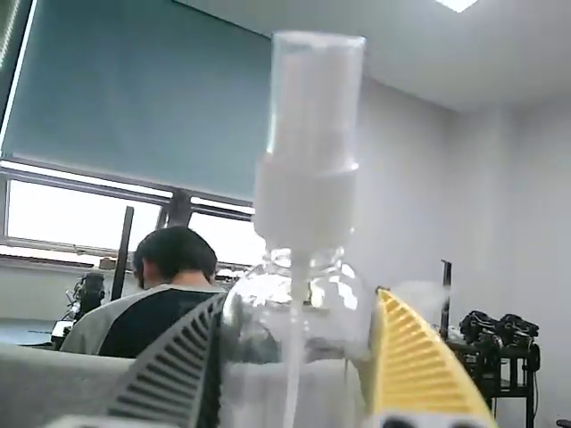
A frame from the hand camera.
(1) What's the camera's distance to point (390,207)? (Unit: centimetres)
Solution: Relative to the camera, point (390,207) sits at a depth of 275.7 cm.
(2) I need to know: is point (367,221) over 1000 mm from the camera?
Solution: yes
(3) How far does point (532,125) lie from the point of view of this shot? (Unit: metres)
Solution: From the viewpoint of this photo, point (532,125) is 2.593 m away.
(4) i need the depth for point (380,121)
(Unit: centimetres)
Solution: Point (380,121) is at a depth of 278.7 cm.
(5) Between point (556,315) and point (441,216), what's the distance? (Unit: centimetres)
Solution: The actual distance between point (556,315) and point (441,216) is close to 93.1 cm.
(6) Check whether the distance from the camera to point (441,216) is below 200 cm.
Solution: no
